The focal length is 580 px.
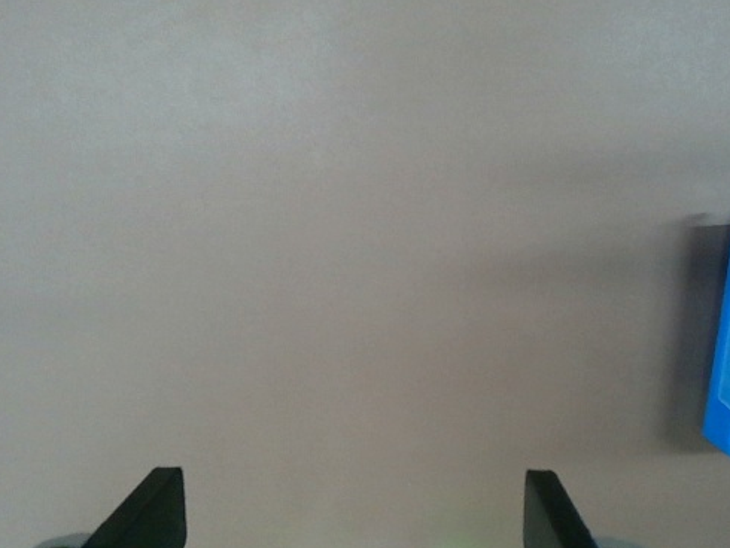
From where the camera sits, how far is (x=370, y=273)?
615 millimetres

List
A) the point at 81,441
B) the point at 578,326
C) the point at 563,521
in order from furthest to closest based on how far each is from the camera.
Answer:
the point at 81,441 > the point at 578,326 > the point at 563,521

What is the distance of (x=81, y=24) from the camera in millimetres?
577

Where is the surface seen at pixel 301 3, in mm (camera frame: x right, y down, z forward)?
(-59, -255, 553)

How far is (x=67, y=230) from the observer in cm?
63.4

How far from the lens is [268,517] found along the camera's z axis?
707mm

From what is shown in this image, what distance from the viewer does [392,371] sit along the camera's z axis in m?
0.64

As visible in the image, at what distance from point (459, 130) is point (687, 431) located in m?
0.42

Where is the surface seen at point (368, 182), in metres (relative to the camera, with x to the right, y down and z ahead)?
(0.004, -0.093, 0.590)

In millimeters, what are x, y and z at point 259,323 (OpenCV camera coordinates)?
(-115, 55, 641)

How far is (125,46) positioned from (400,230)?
1.062 feet

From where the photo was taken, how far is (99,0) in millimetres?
570

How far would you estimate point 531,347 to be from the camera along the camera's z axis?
0.62 meters

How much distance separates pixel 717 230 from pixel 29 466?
32.89 inches

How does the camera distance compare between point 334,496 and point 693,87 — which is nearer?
point 693,87

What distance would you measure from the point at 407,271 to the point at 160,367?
0.30 m

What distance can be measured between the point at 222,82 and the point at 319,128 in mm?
105

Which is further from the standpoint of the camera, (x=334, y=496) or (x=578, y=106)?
(x=334, y=496)

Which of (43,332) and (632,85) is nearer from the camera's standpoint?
(632,85)

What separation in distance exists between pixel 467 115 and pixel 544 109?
0.07 m

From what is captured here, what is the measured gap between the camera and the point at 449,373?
636 mm

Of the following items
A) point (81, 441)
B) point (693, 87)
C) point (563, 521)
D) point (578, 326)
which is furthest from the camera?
point (81, 441)

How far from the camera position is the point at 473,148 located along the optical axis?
572mm
